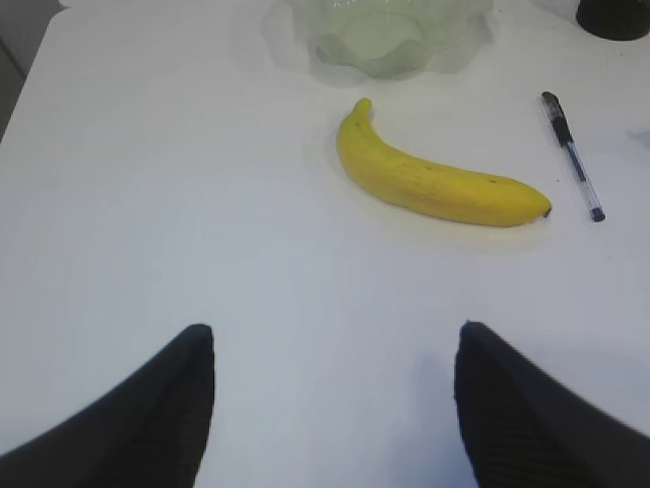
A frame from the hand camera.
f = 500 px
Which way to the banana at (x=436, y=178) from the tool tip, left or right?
From what I can see, right.

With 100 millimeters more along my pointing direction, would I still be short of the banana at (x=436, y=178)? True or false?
True

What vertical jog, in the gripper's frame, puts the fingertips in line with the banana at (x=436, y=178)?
It's 32 millimeters down.

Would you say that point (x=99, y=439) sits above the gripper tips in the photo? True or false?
False.

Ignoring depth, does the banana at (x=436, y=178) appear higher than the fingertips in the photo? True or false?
True.

